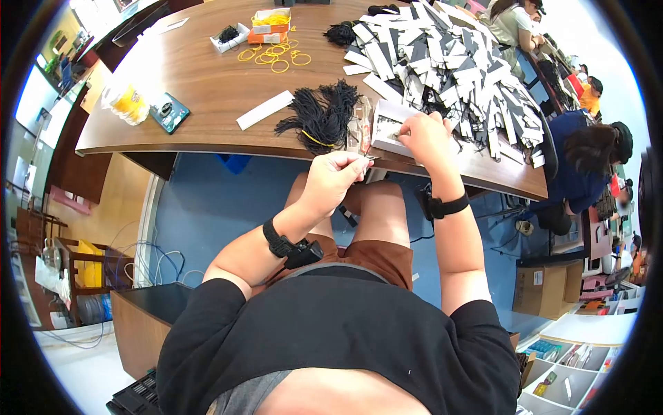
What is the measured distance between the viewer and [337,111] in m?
0.389

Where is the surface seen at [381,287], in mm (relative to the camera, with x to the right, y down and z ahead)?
(72, 122, 280)

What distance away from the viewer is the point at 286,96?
16.00 inches

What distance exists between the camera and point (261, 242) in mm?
315

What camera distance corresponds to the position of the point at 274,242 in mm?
311

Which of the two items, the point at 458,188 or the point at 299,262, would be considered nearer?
the point at 458,188

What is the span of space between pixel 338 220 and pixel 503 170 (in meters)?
0.820

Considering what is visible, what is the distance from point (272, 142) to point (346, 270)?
1.039 feet

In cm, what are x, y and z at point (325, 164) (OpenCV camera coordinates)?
(-0.8, -5.0, 29.1)

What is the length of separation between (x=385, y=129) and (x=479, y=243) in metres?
0.285

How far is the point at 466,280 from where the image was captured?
298 millimetres

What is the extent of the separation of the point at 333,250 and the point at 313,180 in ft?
1.004

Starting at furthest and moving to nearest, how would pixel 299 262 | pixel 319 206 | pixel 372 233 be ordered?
pixel 372 233 → pixel 299 262 → pixel 319 206

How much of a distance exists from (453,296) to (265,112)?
494 mm

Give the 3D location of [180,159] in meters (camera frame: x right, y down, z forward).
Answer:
(-0.947, -0.263, 1.080)

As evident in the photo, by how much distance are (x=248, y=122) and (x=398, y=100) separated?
32.2cm

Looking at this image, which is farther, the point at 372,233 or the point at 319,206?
the point at 372,233

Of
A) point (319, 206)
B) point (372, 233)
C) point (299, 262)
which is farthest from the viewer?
point (372, 233)

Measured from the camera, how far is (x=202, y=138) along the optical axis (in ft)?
1.232

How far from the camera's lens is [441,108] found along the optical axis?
40.8 centimetres

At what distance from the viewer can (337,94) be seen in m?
0.396

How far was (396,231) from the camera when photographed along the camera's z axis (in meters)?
0.530

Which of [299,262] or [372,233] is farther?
[372,233]
